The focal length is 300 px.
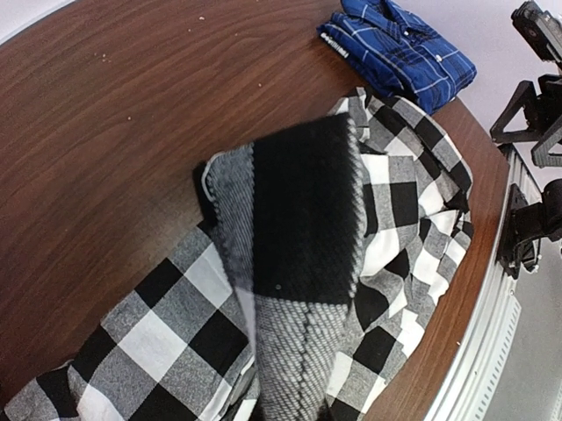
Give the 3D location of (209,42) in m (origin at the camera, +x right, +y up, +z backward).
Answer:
(-0.096, 0.216, -0.308)

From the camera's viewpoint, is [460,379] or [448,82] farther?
[448,82]

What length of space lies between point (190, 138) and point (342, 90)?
8.25 inches

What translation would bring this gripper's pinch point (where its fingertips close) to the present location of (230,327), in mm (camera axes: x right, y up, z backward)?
(-45, -30, -120)

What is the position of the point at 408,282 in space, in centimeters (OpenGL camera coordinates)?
(12.7, -6.7, -29.1)

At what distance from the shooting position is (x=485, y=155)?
1.522ft

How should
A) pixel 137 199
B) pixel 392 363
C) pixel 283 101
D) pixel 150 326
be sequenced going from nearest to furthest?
pixel 150 326 < pixel 137 199 < pixel 392 363 < pixel 283 101

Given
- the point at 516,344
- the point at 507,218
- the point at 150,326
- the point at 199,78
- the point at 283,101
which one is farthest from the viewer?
the point at 507,218

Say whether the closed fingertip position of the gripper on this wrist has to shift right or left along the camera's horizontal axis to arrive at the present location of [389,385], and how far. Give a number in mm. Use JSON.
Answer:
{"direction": "right", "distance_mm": 106}

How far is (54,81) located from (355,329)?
0.40 meters

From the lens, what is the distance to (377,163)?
233mm

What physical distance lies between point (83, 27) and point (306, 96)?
0.988 feet

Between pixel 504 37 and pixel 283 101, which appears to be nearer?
pixel 283 101

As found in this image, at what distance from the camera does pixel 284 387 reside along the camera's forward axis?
61mm

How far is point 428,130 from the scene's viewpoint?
1.121ft

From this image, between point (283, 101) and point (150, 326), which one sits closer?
point (150, 326)

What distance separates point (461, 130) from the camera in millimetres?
451

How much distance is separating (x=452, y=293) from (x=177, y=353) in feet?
1.07

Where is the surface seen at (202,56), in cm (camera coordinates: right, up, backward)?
(-10.0, 19.0, -29.9)

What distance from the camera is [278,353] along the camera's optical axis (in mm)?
61

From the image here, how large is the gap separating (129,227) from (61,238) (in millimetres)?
64

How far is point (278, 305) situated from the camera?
62 mm

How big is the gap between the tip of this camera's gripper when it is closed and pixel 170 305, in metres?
0.14

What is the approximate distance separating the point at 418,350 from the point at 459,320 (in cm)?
8.6

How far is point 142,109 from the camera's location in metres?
0.26

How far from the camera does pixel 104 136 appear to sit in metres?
0.24

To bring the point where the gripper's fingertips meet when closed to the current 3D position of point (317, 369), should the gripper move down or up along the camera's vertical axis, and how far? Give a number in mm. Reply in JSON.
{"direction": "up", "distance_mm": 20}
